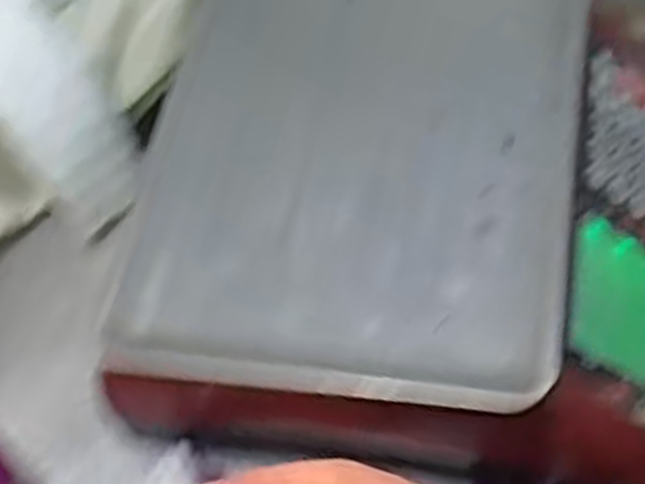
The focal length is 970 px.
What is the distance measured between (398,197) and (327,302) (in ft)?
0.268

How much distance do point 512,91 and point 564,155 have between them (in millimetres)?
55

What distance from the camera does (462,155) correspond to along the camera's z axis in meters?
0.571

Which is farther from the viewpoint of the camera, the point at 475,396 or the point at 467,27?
the point at 467,27

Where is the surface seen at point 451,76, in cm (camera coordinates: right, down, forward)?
(8.0, -10.1, 60.7)

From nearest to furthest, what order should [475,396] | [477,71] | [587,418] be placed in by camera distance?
[475,396] < [587,418] < [477,71]

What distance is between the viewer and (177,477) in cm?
52.0

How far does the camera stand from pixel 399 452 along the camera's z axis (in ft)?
1.834

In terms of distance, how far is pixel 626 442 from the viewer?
538 mm

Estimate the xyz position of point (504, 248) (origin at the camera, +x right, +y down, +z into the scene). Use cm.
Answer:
(10.0, 0.4, 52.7)

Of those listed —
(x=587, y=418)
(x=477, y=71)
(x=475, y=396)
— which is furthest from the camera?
(x=477, y=71)

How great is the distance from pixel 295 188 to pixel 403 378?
13.7 centimetres

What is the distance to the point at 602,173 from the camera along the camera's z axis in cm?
60.2

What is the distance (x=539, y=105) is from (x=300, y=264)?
6.85 inches

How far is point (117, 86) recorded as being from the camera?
67.3cm

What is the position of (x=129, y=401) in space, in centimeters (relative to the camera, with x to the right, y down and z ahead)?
(-11.1, 9.3, 56.3)

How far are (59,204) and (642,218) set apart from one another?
1.273 feet

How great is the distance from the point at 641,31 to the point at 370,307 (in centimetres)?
41.4

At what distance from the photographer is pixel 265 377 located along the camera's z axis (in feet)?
1.616

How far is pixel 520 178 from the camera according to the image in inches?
21.80

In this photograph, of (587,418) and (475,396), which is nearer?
(475,396)

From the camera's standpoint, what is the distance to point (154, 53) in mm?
652

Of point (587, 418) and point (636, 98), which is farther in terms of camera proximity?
point (636, 98)
